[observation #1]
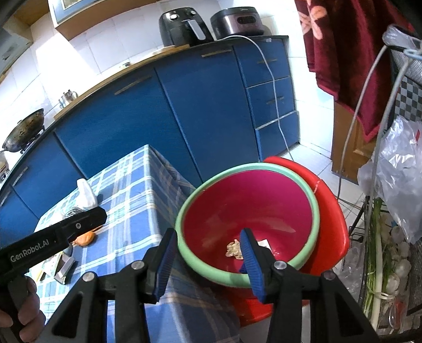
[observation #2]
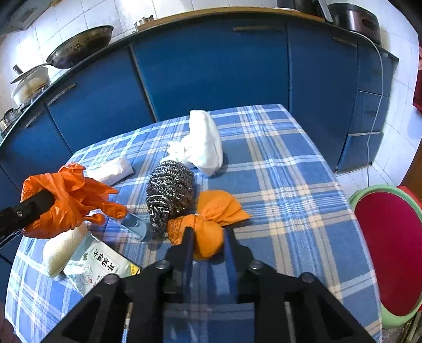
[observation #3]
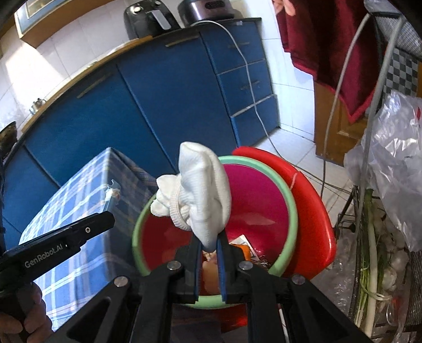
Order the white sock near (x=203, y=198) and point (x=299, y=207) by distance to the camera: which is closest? white sock near (x=203, y=198)
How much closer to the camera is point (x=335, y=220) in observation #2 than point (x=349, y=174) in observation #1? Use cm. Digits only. 61.1
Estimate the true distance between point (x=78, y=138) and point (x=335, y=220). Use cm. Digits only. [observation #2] 72.3
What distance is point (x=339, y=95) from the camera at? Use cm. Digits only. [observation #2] 52.0
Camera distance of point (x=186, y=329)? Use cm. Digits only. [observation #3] 16.2
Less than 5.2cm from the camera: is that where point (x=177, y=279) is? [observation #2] No.
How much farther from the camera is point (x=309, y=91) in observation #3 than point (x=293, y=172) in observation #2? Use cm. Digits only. 59.4
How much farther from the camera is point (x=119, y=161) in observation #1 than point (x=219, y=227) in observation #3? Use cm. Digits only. 34.3
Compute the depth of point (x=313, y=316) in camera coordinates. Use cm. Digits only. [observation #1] 4.8
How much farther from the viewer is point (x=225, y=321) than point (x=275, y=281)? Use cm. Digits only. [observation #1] 12.6
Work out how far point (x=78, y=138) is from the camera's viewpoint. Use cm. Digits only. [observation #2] 49.4
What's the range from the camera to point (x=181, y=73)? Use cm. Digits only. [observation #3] 62.7
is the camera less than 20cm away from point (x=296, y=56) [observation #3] No.
